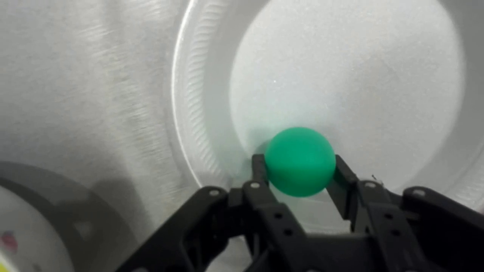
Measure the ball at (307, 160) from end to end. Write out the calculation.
True span ≈ 3.8 cm
Endpoints: (266, 167), (335, 157)
Span in the image = √((335 - 266)² + (167 - 157)²) = 70 px
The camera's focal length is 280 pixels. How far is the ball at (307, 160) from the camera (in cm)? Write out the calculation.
Distance = focal length · true span / span in the image = 280 · 3.8 / 70 = 15.2 cm
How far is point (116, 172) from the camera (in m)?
0.19
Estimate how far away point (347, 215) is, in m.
0.14
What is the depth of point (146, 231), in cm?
20.5
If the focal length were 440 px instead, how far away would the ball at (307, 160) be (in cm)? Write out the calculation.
Distance = focal length · true span / span in the image = 440 · 3.8 / 70 = 23.9 cm
